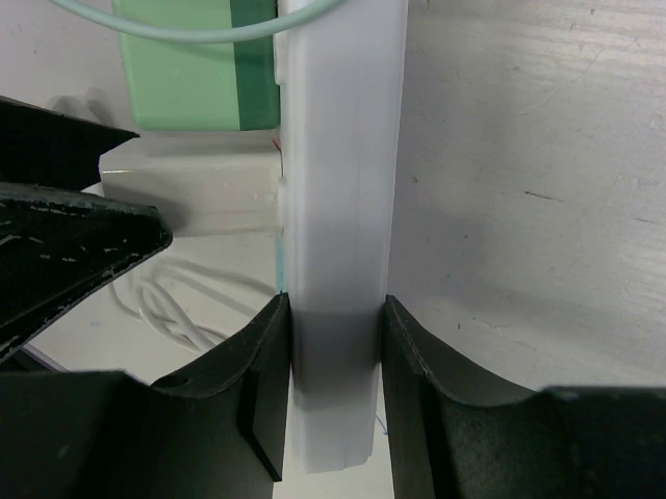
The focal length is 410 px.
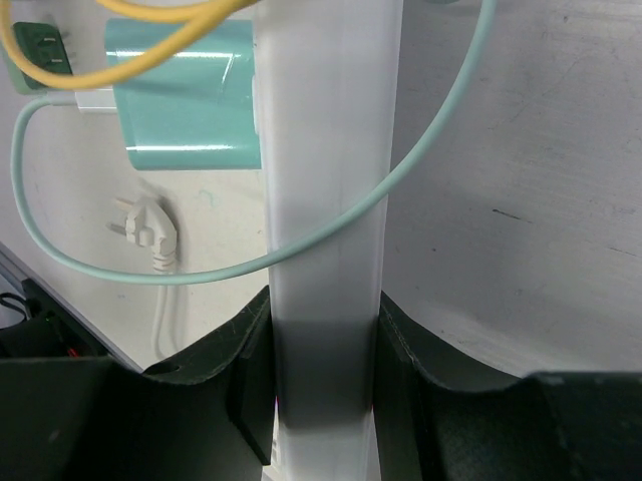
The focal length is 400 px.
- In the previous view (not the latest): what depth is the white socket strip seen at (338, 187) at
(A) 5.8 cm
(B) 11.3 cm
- B
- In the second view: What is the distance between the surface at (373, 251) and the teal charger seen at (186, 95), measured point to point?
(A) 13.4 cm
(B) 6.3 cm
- B
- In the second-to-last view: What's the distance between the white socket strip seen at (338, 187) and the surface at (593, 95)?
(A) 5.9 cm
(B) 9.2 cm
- B
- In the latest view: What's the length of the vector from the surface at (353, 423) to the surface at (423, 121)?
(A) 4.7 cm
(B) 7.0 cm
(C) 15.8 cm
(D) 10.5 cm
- D
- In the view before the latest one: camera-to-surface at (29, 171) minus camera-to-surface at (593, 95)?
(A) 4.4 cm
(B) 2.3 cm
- A
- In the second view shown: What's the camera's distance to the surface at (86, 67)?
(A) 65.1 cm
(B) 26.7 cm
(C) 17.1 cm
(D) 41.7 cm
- B
